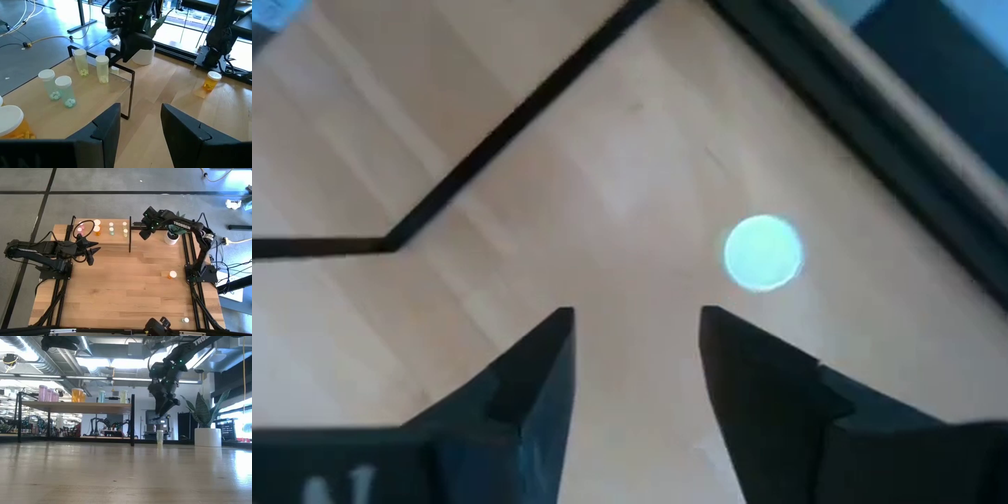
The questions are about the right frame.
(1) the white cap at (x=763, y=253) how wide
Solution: About 0.039 m
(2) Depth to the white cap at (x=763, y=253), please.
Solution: About 0.225 m
